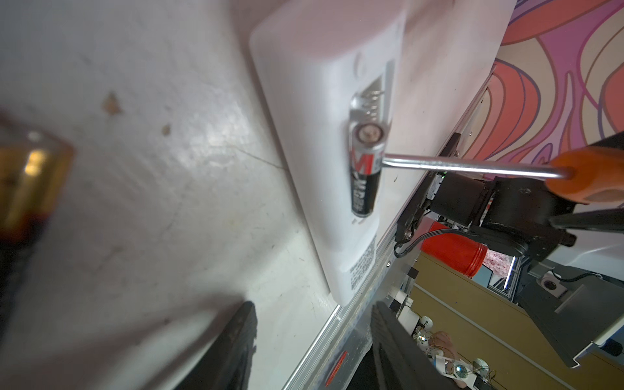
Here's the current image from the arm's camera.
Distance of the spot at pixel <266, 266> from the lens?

0.097 m

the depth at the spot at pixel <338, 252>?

0.112 m

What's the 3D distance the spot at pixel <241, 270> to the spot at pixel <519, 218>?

0.295 m

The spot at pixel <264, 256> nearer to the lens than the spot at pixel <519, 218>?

yes

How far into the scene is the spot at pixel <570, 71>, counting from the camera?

0.382 m

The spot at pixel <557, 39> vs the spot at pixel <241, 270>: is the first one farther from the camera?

yes

